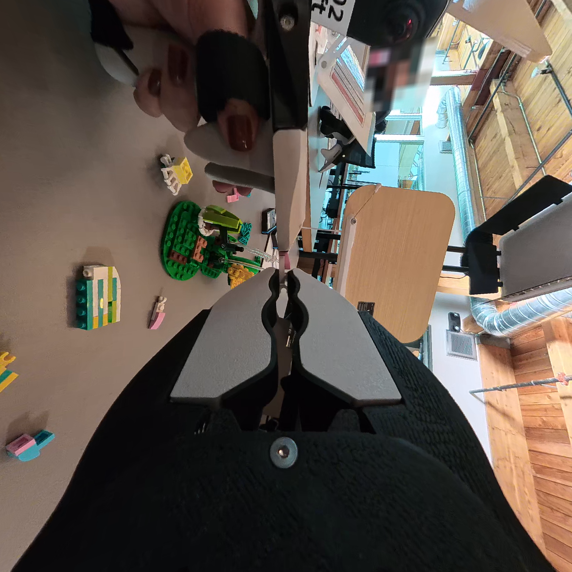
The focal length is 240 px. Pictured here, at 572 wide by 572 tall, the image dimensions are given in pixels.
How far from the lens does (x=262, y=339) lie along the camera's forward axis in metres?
0.08

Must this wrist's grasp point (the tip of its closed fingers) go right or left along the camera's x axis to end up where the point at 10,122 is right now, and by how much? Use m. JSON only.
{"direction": "left", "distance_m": 0.126}

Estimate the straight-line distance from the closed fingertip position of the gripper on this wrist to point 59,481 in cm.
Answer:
20.1

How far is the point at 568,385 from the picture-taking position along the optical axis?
2256 mm

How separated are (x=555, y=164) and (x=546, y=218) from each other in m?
4.23

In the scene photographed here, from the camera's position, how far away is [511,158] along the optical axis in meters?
3.73

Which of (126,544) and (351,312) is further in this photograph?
(351,312)

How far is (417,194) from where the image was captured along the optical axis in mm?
496

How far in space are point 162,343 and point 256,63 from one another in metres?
0.23

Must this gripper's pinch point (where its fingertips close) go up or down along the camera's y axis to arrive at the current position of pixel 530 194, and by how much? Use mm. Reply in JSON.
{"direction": "up", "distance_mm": 215}

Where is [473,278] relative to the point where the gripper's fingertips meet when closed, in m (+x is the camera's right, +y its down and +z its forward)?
(0.579, -0.016, 0.596)

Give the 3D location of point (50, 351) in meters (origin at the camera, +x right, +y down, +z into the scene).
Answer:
(-0.138, 0.038, 0.140)

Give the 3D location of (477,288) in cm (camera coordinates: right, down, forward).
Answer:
(58.1, 0.9, 72.8)

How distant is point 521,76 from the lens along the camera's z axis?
424.6cm

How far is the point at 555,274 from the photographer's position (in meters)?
0.55

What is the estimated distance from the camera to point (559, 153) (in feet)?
10.40

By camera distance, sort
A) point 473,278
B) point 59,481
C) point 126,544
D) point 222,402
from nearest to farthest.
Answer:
point 126,544, point 222,402, point 59,481, point 473,278

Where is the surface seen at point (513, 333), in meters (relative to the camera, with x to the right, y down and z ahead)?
(2.466, 0.511, 2.598)

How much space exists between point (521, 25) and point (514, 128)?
18.018 feet

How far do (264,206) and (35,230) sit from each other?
1.186 ft

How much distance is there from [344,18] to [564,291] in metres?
2.86

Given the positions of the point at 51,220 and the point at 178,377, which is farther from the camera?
the point at 51,220

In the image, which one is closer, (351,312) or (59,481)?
(351,312)

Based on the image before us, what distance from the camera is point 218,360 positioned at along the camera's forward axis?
0.07 metres

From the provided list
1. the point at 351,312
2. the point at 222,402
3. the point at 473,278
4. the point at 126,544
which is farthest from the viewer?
the point at 473,278

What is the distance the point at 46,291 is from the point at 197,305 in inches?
5.96

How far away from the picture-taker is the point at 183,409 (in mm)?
62
